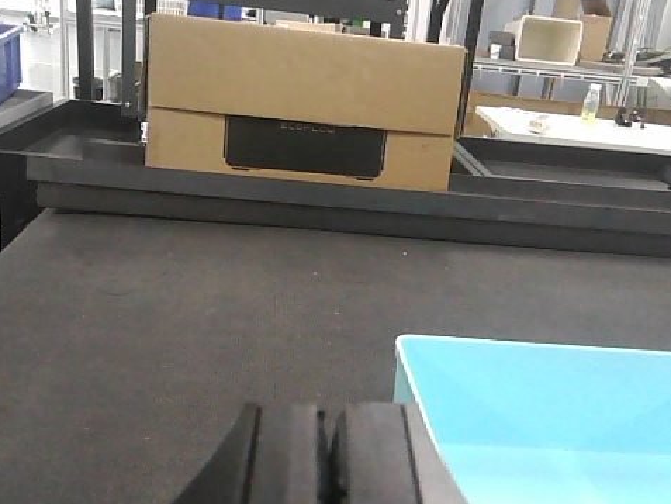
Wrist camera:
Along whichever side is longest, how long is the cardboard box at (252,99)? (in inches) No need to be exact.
18 inches.
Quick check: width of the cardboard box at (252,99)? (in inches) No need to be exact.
8 inches.
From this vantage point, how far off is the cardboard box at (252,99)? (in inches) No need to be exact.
40 inches.
